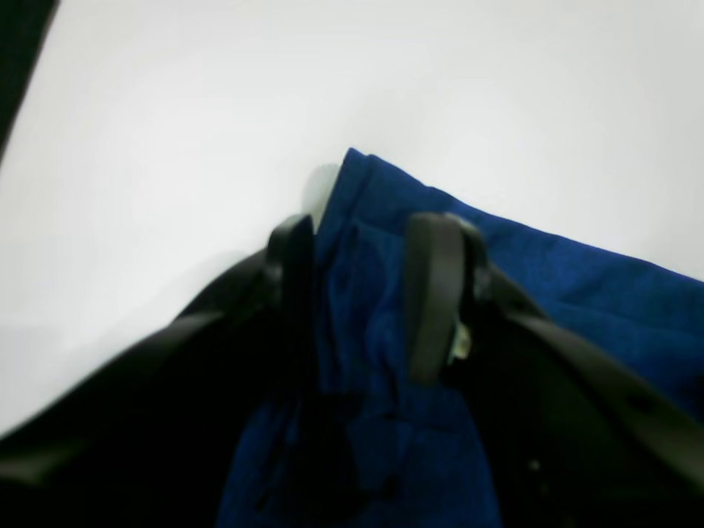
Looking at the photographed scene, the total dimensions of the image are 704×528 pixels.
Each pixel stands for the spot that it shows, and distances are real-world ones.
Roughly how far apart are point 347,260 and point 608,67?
17.3 centimetres

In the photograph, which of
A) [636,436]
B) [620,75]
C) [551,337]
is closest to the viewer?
[636,436]

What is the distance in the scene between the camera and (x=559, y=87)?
18.7 cm

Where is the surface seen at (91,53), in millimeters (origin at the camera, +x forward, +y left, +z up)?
(143, 90, 73)

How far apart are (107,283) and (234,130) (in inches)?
2.78

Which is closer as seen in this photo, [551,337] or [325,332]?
[551,337]

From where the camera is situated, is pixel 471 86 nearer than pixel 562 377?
No

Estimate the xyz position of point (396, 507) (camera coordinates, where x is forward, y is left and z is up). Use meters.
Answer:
(0.144, -0.016, -0.089)

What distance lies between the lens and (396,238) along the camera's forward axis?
0.466ft

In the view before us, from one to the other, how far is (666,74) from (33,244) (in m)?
0.30

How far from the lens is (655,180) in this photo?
198 millimetres

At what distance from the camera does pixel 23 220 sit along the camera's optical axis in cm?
13.7

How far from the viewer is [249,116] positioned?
0.15 meters

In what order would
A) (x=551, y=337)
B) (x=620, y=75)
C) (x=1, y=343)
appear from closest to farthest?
(x=551, y=337), (x=1, y=343), (x=620, y=75)

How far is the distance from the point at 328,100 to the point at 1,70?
0.11m

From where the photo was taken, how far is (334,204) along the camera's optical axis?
0.464 ft

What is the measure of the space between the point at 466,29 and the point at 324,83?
0.07 m

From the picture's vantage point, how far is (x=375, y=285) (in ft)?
0.46

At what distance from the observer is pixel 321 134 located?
161 mm

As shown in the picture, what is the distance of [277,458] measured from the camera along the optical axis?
13.7cm

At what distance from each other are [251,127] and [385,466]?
135 mm

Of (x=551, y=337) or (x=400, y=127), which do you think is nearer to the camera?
(x=551, y=337)

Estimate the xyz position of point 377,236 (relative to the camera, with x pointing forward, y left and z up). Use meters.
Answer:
(0.141, -0.009, 0.010)
